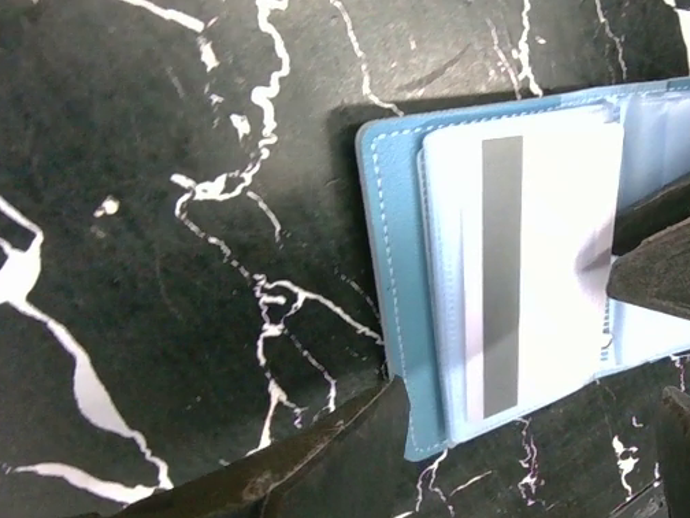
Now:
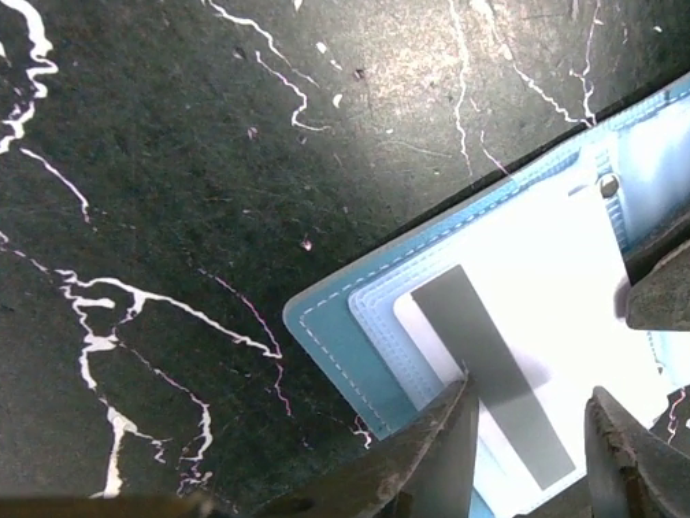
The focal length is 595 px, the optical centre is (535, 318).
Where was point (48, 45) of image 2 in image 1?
[274, 126]
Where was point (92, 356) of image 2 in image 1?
[266, 340]
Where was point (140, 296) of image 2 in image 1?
[302, 295]
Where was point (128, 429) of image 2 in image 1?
[280, 399]
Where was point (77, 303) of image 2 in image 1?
[262, 300]
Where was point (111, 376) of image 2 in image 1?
[276, 355]
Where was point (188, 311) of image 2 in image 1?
[330, 308]
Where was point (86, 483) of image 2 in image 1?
[247, 441]
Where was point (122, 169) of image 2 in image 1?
[303, 204]
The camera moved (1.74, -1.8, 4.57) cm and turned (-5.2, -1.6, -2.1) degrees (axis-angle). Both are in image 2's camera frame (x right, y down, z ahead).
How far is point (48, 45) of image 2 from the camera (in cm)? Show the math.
Same point in image 1: (274, 126)
Lens distortion: too large to triangulate
Depth ~ 8.6 cm
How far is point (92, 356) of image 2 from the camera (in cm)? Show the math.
Same point in image 1: (266, 340)
Lens distortion: too large to triangulate
Depth ~ 11.0 cm
